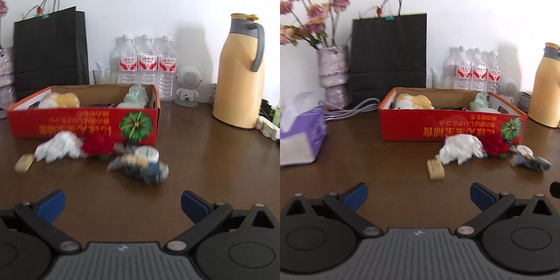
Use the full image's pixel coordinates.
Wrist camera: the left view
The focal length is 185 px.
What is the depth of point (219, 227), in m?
0.07
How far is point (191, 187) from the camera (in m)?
0.25
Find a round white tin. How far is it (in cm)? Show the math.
Position in the image: (146, 154)
Endpoints: (134, 149), (159, 156)
Span in pixels = √((159 − 134)² + (156 − 149)²) = 26 px
Real span ≈ 4.5 cm
Depth = focal length × real span / span in pixels = 185 × 4.5 / 26 = 32.0 cm
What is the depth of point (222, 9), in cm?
44.2
